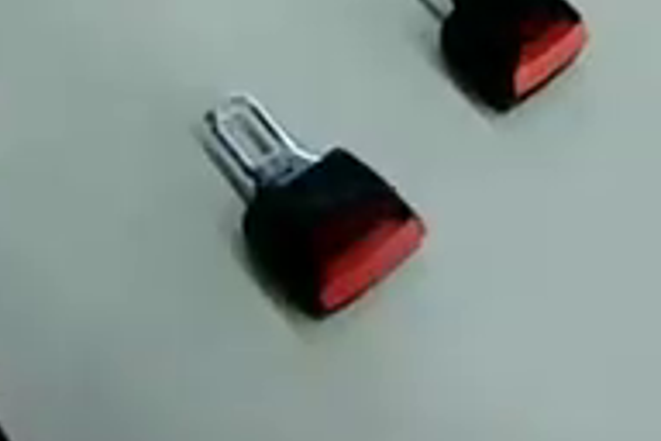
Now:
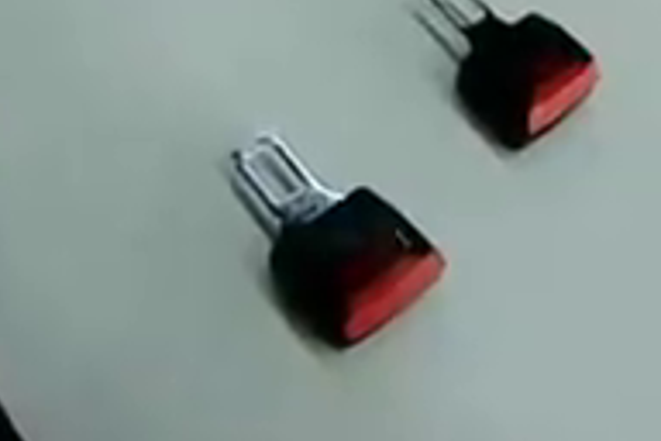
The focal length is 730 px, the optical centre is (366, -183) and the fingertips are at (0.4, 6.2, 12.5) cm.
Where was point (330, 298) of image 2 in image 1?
[306, 265]
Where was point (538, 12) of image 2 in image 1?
out of view
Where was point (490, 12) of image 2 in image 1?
out of view
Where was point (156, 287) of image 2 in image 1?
[130, 254]
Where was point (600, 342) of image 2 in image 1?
[588, 309]
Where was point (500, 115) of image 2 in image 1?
[485, 76]
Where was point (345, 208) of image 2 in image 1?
[322, 169]
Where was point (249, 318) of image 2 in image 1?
[225, 288]
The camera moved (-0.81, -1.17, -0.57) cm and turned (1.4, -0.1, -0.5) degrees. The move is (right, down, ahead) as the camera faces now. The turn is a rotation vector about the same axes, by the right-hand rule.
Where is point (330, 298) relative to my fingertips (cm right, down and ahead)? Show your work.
In image 1: (306, 265)
Lens distortion: too large to triangulate
Estimated depth ~ 20.1 cm
Right of the camera ~ -1.2 cm
Down from the camera ~ 15.7 cm
Offset = (right, down, depth) - fingertips = (-1.2, 15.7, 20.1) - (0.4, 6.2, 12.5) = (-1.6, 9.5, 7.6) cm
Between the fingers? no
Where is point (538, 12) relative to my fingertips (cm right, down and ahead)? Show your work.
In image 1: out of view, so can't triangulate
Estimated depth ~ 33.9 cm
Right of the camera ~ 8.4 cm
Down from the camera ~ 9.4 cm
Offset = (right, down, depth) - fingertips = (8.4, 9.4, 33.9) - (0.4, 6.2, 12.5) = (8.0, 3.2, 21.4) cm
Between the fingers? no
